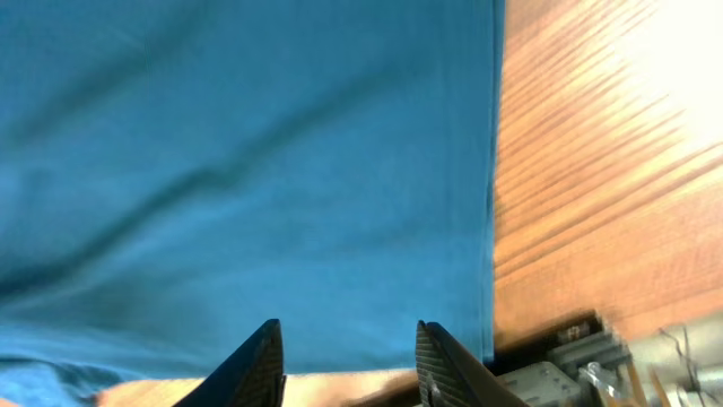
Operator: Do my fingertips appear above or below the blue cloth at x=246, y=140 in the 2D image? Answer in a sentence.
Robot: The fingertips appear below the blue cloth at x=246, y=140 in the 2D image.
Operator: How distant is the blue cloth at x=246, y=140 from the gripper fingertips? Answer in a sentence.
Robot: From the end effector fingertips to the blue cloth at x=246, y=140 it is 0.170 meters.
